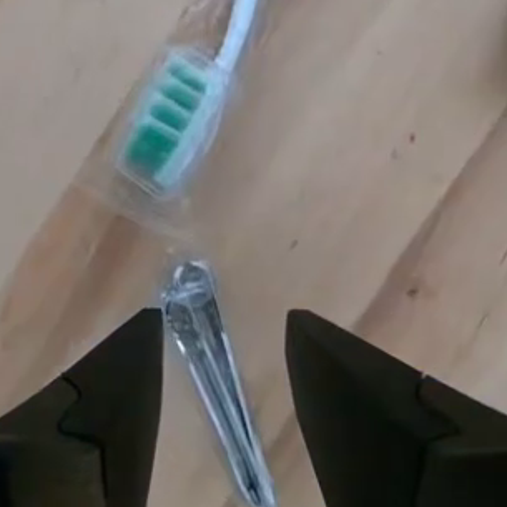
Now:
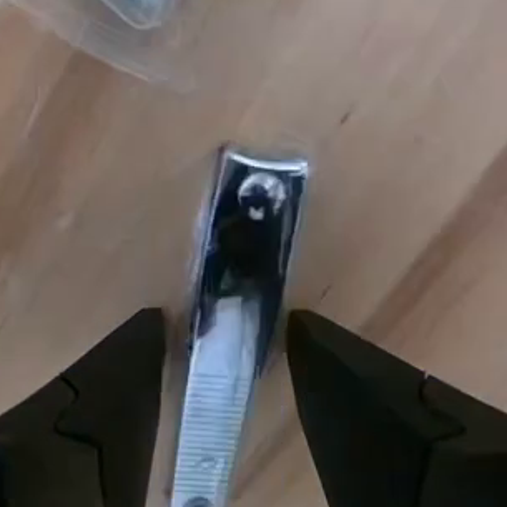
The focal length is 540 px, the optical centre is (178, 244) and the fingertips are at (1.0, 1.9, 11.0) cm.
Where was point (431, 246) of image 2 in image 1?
[359, 322]
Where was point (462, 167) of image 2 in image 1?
[374, 270]
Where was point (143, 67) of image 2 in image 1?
[161, 223]
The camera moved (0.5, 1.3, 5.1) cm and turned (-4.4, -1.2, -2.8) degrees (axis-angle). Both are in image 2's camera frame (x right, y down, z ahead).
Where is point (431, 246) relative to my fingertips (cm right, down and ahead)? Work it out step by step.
Match in image 1: (359, 322)
Lens distortion: small
Without the rotation = (359, 322) rotated by (4.4, 1.2, 2.8) degrees = (367, 289)
Shift in x = 367 - 431 = -64 px
Pixels from centre = 367 - 178 = 189 px
Depth = (focal length * move right - pixels from centre * move ahead) / shift = (540 * 0.5 - 189 * 5.1) / (-64) = (270 - 963.9) / (-64) = -693.9 / (-64) = 10.8 cm
Right of the camera = (x - centre x) * depth / focal length = (431 - 178) * 10.8 / 540 = 5.1 cm
Down from the camera = (y - centre y) * depth / focal length = (246 - 244) * 10.8 / 540 = 0.0 cm
Offset = (right, down, depth) - fingertips = (5.1, 0.0, 10.8) - (1.0, 1.9, 11.0) = (4.1, -1.9, -0.2) cm
Between the fingers? maybe
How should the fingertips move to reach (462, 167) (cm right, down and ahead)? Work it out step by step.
Match in image 1: (374, 270)
Lens distortion: small
Without the rotation = (374, 270) rotated by (4.4, 1.2, 2.8) degrees = (386, 238)
Shift in x = 386 - 462 = -76 px
Pixels from centre = 386 - 178 = 208 px
Depth = (focal length * move right - pixels from centre * move ahead) / shift = (540 * 0.5 - 208 * 5.1) / (-76) = (270 - 1060.8) / (-76) = -790.8 / (-76) = 10.4 cm
Right of the camera = (x - centre x) * depth / focal length = (462 - 178) * 10.4 / 540 = 5.5 cm
Down from the camera = (y - centre y) * depth / focal length = (167 - 244) * 10.4 / 540 = -1.5 cm
Offset = (right, down, depth) - fingertips = (5.5, -1.5, 10.4) - (1.0, 1.9, 11.0) = (4.5, -3.4, -0.6) cm
Between the fingers? no
